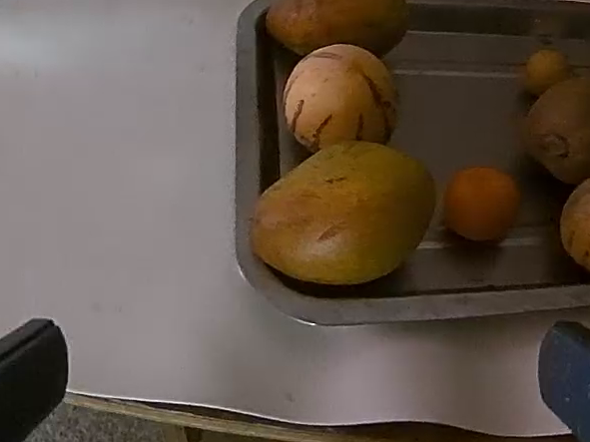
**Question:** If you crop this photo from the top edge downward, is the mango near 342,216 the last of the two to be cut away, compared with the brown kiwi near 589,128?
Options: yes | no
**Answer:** yes

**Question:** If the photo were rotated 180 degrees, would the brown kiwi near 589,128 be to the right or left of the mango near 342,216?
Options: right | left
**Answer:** left

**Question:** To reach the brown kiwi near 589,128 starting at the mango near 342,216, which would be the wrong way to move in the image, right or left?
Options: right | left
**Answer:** left

